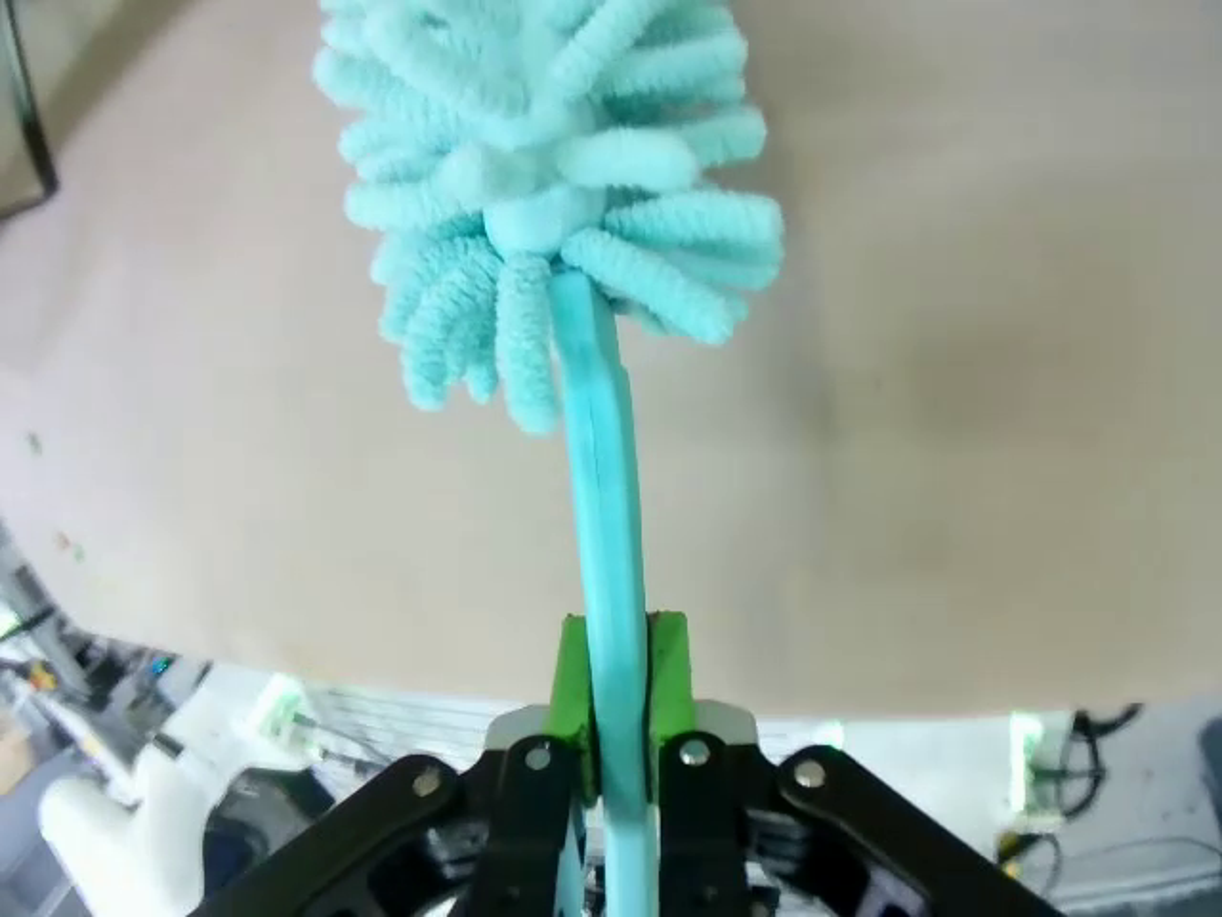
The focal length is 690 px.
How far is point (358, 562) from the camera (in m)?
0.38
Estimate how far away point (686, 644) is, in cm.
12.6
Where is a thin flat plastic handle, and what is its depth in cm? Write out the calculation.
Pixel: (608, 554)
Endpoints: (584, 593), (645, 587)
Size in pixels = √((645 − 584)² + (593 − 587)²) = 61 px
Physical size ≈ 1.0 cm
Distance from the camera = focal length × physical size / size in pixels = 690 × 1.0 / 61 = 11.3 cm
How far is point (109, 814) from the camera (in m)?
0.59
